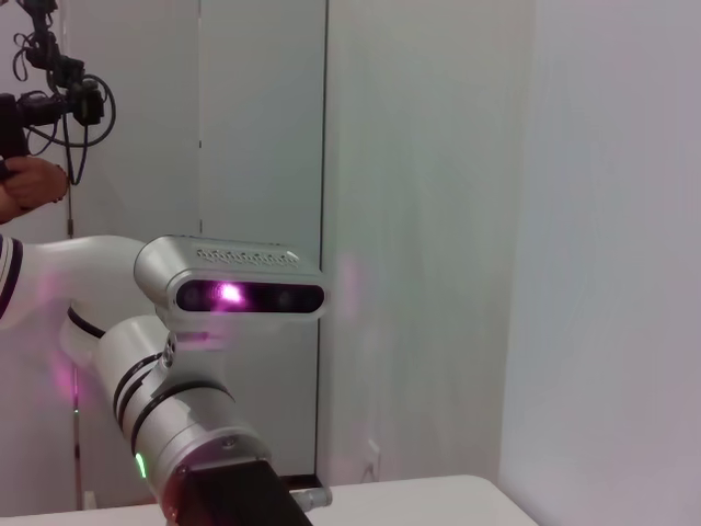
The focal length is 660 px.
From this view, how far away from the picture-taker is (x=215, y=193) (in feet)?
7.055

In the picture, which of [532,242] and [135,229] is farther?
[135,229]

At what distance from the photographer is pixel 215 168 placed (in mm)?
2140

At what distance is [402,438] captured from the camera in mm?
1571

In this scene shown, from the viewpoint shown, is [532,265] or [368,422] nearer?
[532,265]

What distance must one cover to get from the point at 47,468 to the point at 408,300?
1374 millimetres

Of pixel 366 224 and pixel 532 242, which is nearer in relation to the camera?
pixel 532 242

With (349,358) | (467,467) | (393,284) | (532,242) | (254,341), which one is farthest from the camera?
(254,341)

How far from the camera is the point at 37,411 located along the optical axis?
209.3 centimetres

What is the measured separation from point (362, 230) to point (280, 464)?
97.3 centimetres

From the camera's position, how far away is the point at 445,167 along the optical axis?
1365 millimetres

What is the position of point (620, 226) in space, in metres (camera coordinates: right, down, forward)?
(0.250, -0.037, 0.637)

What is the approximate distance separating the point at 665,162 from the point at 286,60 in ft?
5.614

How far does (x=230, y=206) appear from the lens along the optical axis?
2.165 metres

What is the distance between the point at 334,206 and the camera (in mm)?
2110

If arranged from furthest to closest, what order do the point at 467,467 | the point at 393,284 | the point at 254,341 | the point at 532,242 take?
the point at 254,341, the point at 393,284, the point at 467,467, the point at 532,242

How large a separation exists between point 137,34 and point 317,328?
1.089 m

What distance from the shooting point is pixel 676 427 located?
1.874 feet

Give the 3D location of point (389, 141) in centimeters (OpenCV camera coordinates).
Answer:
(8.0, -30.8, 165.8)

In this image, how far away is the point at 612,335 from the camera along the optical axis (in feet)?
2.124

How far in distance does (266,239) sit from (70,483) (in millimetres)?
1005

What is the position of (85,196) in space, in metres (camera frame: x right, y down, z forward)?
(-0.830, -0.209, 2.044)

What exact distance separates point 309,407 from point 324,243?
582 mm
